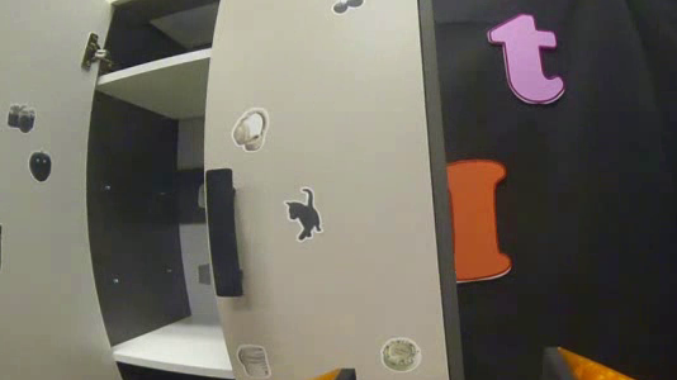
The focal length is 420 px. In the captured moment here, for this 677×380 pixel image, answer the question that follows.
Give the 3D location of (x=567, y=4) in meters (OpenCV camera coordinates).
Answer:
(0.592, -0.591, 0.873)

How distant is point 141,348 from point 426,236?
485mm

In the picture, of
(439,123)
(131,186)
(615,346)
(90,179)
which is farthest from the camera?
(615,346)

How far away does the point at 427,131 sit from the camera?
0.389 metres

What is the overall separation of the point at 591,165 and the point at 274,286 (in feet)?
2.713

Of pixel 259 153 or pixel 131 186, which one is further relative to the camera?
pixel 131 186

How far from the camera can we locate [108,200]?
571 mm

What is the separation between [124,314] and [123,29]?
512 millimetres

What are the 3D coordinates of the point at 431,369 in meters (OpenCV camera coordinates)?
(0.086, 0.209, 0.371)

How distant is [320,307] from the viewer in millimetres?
390

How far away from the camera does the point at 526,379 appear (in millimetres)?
862

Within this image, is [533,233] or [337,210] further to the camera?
[533,233]

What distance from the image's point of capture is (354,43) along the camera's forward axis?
0.409m

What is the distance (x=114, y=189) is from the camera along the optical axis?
591 millimetres

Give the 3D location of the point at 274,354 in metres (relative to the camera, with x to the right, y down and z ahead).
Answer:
(-0.075, 0.192, 0.394)

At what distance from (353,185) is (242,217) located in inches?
4.68

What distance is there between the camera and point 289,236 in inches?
15.72

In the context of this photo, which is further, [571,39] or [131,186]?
[571,39]

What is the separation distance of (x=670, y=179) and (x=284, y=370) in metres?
1.018

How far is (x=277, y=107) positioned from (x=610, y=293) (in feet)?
3.025

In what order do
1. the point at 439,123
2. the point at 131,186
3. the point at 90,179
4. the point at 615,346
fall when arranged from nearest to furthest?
the point at 439,123
the point at 90,179
the point at 131,186
the point at 615,346

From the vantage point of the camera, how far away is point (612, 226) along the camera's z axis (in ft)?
2.696

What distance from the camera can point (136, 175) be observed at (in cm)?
66.0
